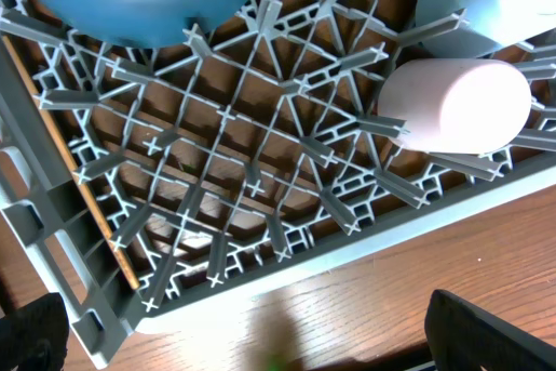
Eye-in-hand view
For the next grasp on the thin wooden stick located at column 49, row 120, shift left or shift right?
left
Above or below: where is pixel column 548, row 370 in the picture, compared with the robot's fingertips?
below
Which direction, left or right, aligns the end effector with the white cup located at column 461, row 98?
right
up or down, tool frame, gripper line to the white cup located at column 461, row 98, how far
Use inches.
1.4 up
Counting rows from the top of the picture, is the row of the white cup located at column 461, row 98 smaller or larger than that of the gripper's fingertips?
smaller
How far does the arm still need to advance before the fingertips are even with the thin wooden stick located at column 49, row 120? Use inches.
8.6
